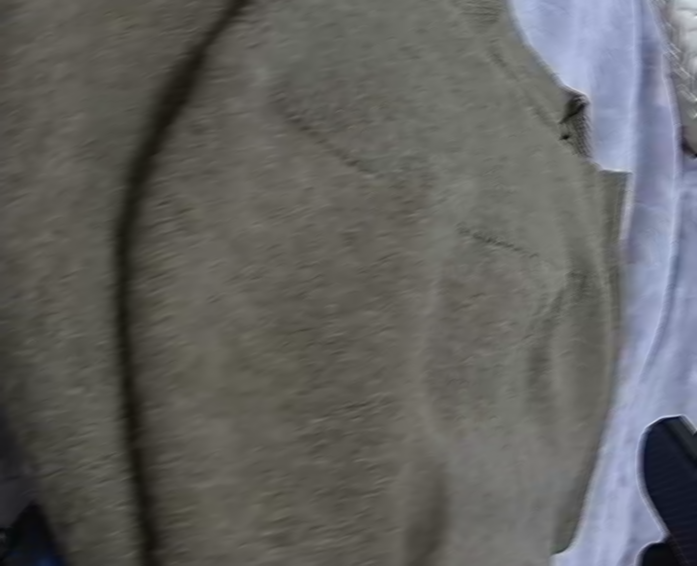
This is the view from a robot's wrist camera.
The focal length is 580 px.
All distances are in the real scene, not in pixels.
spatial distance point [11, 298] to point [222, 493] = 47 mm
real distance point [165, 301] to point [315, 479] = 44 mm
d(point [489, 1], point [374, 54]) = 93 mm
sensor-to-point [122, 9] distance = 95 mm
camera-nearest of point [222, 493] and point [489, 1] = point [222, 493]
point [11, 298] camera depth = 80 mm
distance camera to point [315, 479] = 106 mm
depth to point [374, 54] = 142 mm
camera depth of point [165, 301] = 95 mm
